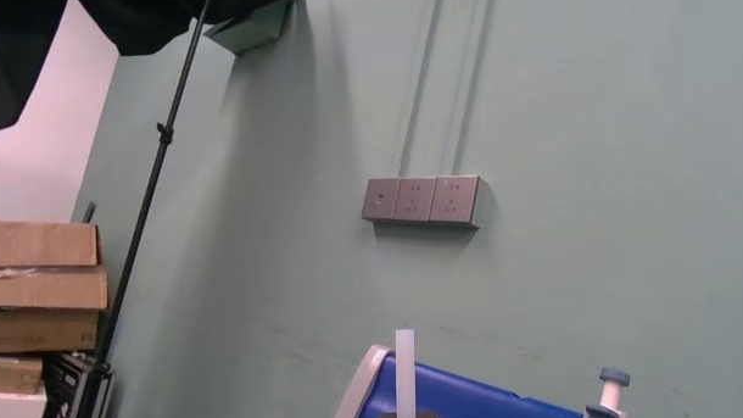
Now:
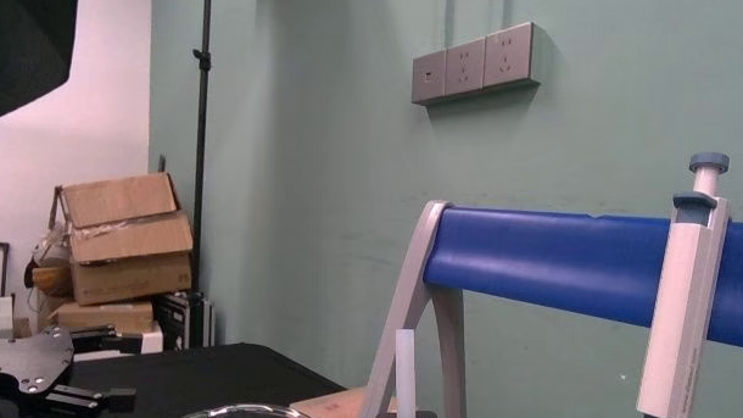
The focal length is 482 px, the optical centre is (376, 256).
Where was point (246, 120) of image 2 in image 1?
[193, 191]
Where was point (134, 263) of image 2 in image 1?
[34, 315]
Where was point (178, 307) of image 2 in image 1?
[73, 370]
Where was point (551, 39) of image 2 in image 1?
[493, 194]
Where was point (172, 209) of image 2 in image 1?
[92, 263]
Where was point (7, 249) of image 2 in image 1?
out of view
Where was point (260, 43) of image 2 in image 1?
[222, 123]
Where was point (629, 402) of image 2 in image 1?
out of view
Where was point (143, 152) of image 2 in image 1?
[71, 197]
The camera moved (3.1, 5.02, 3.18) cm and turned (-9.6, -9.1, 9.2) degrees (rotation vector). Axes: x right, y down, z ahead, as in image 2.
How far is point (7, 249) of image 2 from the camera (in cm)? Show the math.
In image 1: out of view, so can't triangulate
Depth by eye ≈ 227.6 cm
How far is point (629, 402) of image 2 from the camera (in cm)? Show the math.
In image 1: out of view, so can't triangulate
Depth by eye ≈ 66.2 cm
